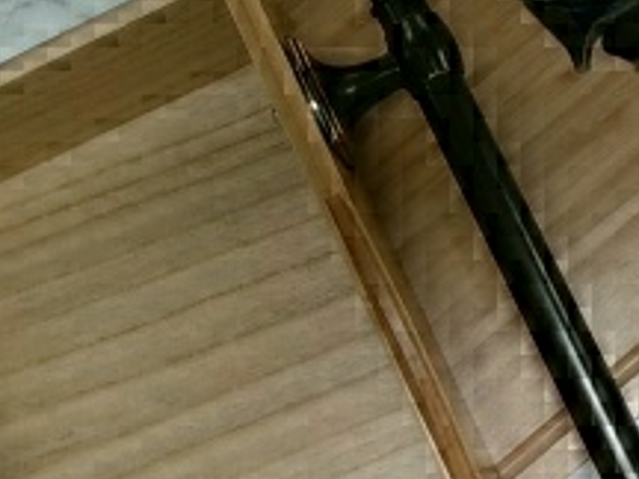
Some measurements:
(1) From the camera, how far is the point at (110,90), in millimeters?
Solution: 418 mm.
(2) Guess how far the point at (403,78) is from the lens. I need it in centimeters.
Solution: 38.0 cm.
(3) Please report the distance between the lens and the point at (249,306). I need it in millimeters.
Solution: 431 mm.
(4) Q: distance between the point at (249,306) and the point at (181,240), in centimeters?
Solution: 4.5 cm.
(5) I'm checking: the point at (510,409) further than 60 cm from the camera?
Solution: Nope.
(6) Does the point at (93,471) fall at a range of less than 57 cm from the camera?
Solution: Yep.
